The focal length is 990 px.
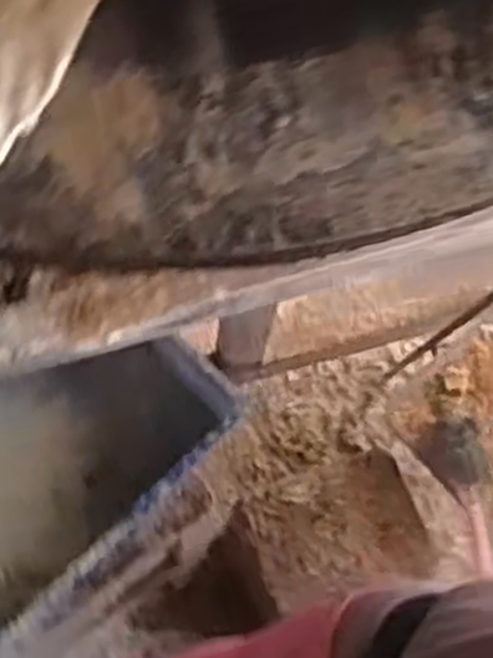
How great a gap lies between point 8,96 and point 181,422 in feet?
1.647

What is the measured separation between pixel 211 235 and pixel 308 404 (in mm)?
958

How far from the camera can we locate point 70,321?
631 mm

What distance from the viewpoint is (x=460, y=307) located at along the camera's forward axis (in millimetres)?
1386

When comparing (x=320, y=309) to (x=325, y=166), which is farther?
(x=320, y=309)

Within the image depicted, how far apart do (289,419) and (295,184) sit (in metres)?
0.934

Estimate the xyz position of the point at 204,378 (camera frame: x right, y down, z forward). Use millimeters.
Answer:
(-40, 49, 948)

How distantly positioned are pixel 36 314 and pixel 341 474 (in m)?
0.727

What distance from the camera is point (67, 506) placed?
3.132ft

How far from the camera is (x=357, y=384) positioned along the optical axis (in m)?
1.556

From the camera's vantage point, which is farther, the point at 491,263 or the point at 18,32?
the point at 491,263

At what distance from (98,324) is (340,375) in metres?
0.966

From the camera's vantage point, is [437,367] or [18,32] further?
[437,367]

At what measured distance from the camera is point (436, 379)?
1.305 meters

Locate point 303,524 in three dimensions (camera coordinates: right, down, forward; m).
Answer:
(0.073, 0.252, 1.261)

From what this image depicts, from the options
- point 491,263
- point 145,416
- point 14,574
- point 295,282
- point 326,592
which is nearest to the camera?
point 295,282

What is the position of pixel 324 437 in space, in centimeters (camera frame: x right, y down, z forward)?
(11.9, 16.7, 151.5)

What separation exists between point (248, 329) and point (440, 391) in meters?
0.281

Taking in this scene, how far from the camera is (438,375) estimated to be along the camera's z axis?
1307mm

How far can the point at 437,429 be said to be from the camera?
123.0cm

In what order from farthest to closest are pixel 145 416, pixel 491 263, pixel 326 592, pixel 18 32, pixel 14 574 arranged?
pixel 491 263
pixel 326 592
pixel 145 416
pixel 14 574
pixel 18 32

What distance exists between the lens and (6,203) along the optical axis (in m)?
0.567

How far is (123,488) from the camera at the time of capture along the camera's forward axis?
0.993 m
